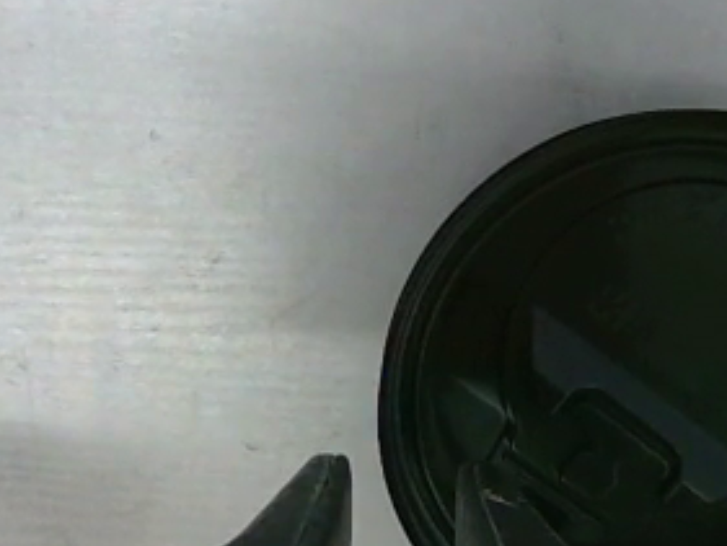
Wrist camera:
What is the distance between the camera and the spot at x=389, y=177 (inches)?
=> 6.7 inches.
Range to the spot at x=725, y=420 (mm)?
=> 164 millimetres.
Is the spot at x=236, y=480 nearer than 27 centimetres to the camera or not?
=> Yes.
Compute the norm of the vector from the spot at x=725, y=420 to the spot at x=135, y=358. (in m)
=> 0.102 metres.
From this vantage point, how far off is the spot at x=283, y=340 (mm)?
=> 182 millimetres.
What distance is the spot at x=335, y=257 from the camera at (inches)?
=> 7.0 inches.
